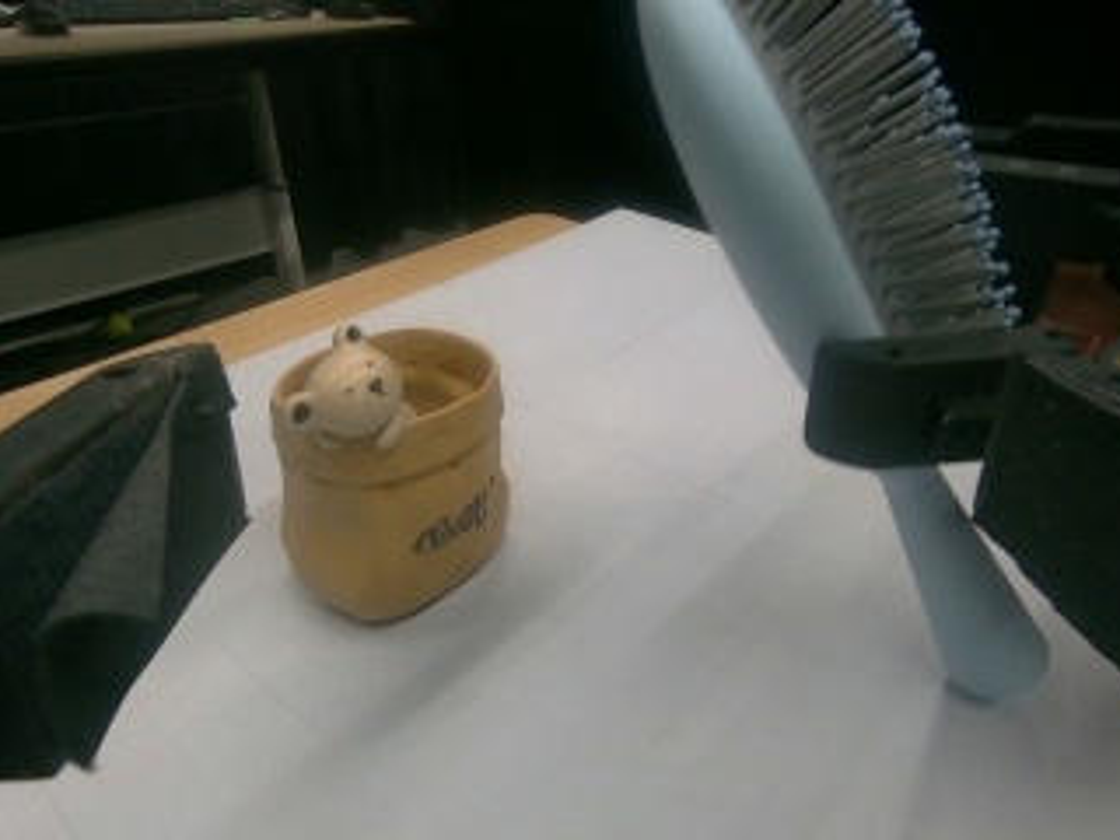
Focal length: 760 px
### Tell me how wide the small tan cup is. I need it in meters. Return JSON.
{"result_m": 0.073}

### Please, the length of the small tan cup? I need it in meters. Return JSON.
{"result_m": 0.105}

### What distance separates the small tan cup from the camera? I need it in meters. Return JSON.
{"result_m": 0.239}

